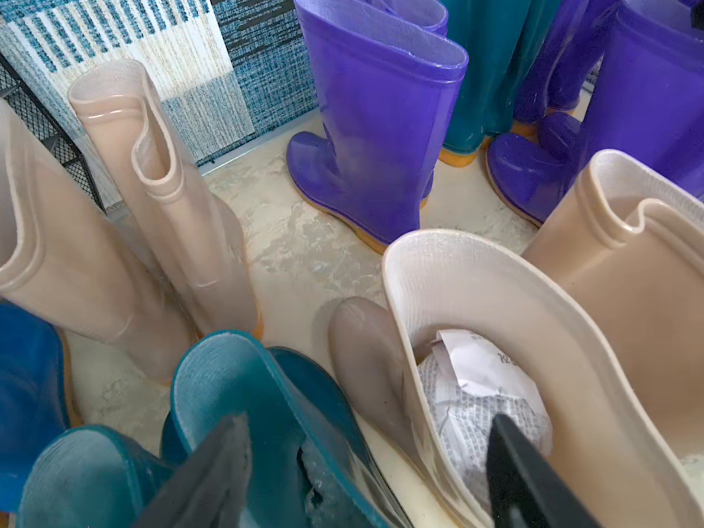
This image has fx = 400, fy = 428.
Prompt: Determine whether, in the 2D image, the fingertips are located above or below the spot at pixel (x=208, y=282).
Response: below

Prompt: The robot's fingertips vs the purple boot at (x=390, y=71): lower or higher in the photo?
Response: lower

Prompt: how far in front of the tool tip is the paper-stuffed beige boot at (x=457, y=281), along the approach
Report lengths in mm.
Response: 118 millimetres

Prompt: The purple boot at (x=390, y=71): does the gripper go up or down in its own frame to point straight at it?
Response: up

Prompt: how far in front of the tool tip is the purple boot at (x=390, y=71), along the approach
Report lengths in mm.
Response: 266 millimetres

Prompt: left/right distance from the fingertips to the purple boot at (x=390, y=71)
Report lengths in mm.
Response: 17 millimetres to the right

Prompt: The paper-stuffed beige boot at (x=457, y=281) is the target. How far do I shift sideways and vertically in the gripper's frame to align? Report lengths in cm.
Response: 4.9 centimetres to the right and 4.4 centimetres down

